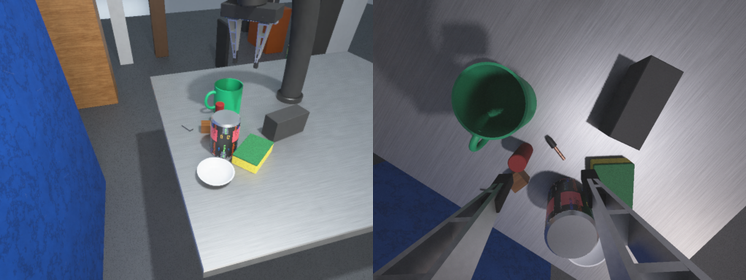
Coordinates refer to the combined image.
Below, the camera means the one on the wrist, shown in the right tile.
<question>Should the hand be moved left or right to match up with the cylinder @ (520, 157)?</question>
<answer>Pretty sure it's left.</answer>
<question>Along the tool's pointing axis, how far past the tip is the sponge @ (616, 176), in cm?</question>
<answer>It's 15.8 cm.</answer>
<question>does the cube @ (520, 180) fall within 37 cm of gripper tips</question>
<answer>yes</answer>
